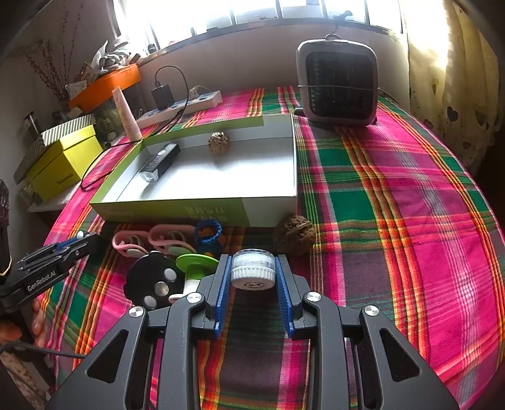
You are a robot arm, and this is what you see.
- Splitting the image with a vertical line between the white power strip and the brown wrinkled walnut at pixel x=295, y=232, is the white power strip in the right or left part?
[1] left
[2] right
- [1]
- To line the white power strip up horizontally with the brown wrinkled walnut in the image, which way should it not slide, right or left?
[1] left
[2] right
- [1]
